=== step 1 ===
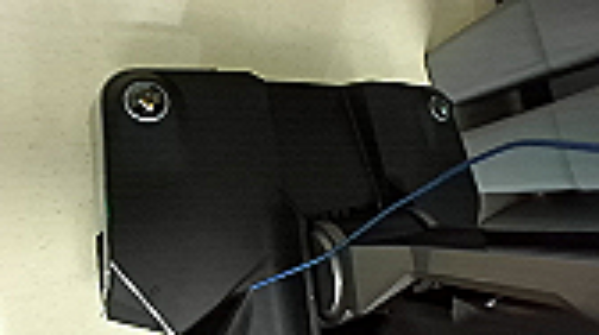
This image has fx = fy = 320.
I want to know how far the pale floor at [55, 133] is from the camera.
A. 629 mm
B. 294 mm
A.
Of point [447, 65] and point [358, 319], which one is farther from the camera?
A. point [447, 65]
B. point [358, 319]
A.
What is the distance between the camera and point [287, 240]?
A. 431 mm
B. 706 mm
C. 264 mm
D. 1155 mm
A.
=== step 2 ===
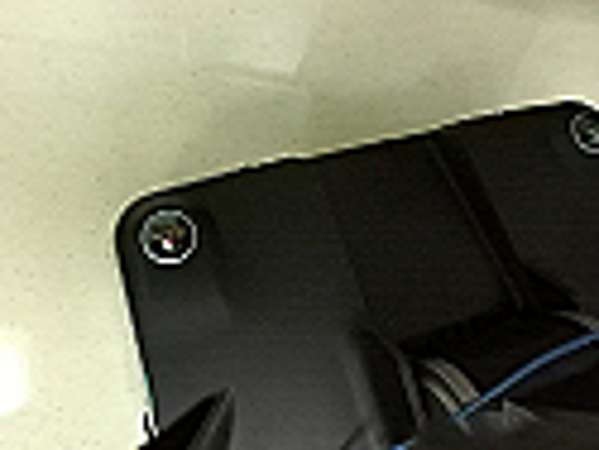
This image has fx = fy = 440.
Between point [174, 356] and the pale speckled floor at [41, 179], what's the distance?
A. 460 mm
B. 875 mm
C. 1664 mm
A.
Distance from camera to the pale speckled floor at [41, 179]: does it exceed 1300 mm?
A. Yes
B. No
B.
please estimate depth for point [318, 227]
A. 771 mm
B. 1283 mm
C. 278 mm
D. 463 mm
D.
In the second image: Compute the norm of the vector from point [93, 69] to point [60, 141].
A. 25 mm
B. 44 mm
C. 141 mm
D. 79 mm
C.
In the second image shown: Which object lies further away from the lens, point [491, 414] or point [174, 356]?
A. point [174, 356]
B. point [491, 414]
A.
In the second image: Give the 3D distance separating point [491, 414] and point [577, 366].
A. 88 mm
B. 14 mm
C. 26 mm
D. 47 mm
A.
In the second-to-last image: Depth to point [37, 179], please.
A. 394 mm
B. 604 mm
B.
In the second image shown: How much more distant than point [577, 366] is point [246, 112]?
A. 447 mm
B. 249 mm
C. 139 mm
A.
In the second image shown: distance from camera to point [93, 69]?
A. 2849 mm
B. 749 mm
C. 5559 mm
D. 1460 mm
B.
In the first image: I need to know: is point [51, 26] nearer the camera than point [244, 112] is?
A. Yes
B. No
B.
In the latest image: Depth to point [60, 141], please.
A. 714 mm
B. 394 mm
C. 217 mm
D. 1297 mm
A.
